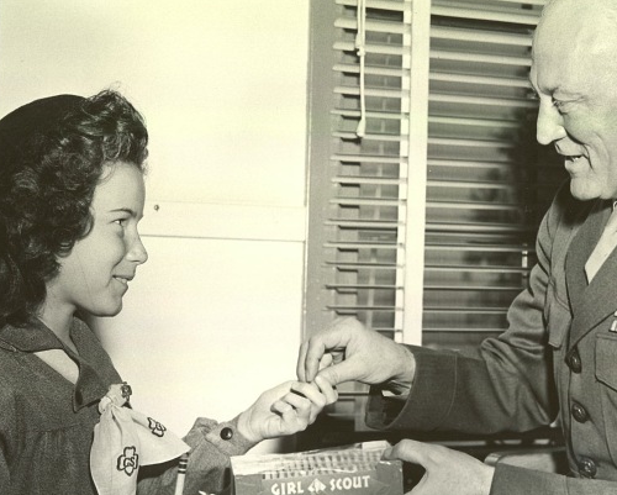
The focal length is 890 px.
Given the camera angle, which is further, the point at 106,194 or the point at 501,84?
the point at 501,84

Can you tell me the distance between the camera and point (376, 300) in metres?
2.50

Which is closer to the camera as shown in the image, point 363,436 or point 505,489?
point 505,489

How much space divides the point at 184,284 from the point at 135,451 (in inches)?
29.6

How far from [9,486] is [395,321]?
1.23 m

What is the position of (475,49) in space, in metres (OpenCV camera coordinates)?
(0.49, -0.58, 2.60)

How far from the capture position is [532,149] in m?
2.63

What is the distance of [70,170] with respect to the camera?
1.74 metres

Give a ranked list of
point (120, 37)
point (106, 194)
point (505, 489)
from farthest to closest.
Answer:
point (120, 37), point (106, 194), point (505, 489)

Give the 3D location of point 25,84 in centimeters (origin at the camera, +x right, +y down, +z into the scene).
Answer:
(-71, -41, 228)

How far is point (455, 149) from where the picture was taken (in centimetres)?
258

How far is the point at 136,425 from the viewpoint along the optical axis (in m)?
1.74

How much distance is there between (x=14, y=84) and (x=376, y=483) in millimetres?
1421

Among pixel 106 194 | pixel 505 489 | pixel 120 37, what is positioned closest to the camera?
pixel 505 489

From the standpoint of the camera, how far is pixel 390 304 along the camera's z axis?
8.25 ft

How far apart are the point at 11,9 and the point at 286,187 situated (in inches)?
32.2

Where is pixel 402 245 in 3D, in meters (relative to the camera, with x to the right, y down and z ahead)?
(0.26, -0.01, 2.48)

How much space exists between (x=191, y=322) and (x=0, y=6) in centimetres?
92

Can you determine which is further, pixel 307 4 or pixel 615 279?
pixel 307 4

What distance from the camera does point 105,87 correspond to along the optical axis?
2324mm

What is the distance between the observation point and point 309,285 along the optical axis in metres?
2.43

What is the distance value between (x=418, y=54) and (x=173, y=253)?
0.87m

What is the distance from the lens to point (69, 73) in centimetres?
231
